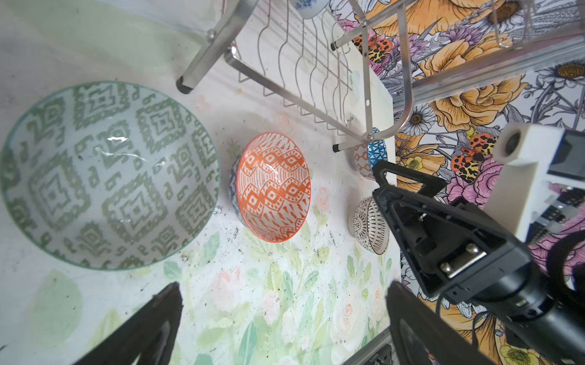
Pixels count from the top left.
Between the grey-green bowl at pixel [108, 175] and point [197, 320], the one that comes first in depth is the grey-green bowl at pixel [108, 175].
The difference in camera distance, point [390, 139] minus point [56, 26], is 59.9 centimeters.
Point [140, 108] sits 15.9 centimeters from the camera.
In this image, the depth of point [318, 168] is roughly 40.0 centimeters.
The real-world distance between the grey-green bowl at pixel [108, 175] and point [318, 168] is approximately 30.7 centimeters.
As far as I can tell, point [435, 245] is 17.1 centimeters from the camera.
The segment joining point [197, 320] and point [329, 265] has a length of 24.9 centimeters.
